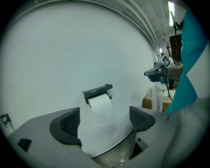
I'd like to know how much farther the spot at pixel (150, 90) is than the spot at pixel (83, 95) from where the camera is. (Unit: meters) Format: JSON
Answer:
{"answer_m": 0.541}
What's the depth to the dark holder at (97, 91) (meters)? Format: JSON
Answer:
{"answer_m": 0.240}
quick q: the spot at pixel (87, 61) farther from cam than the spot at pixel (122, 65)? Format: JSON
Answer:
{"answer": false}
